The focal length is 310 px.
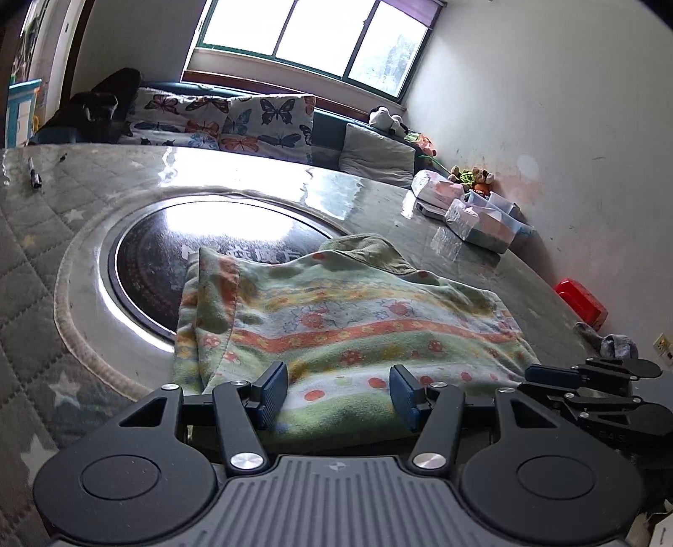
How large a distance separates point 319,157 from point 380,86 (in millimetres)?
1416

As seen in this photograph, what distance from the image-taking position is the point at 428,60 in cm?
233.0

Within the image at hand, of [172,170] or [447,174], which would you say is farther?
[447,174]

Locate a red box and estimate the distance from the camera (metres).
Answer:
[583, 299], 1.143 metres

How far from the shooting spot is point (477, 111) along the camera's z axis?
1962mm

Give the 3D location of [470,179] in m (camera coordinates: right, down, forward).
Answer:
(0.939, -0.836, 1.992)

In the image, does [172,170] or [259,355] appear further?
[172,170]

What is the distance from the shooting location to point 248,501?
0.047 meters

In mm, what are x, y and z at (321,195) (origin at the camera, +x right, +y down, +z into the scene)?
(-27, -152, 455)

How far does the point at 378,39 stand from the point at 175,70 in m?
1.925

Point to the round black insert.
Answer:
[177, 244]

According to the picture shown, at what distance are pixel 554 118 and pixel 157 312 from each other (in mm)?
2284

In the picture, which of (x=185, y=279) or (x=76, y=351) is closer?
(x=76, y=351)

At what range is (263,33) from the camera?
1.872 meters

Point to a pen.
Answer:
(33, 174)

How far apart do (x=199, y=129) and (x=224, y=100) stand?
0.739 ft

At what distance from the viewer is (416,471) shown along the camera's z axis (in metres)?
0.058

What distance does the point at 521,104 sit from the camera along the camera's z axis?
63.63 inches

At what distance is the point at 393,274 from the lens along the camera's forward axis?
28.1cm

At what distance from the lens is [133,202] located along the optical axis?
269 millimetres
